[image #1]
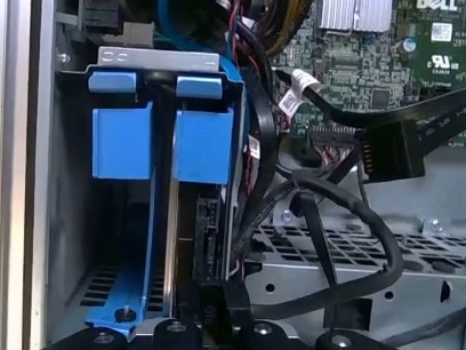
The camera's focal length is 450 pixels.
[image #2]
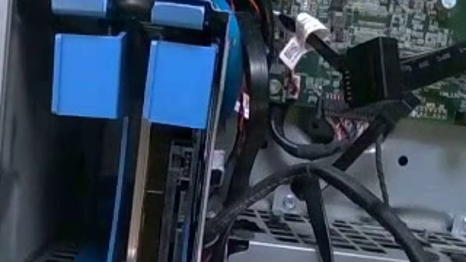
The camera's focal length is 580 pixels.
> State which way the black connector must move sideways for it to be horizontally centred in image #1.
left
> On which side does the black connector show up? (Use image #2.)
right
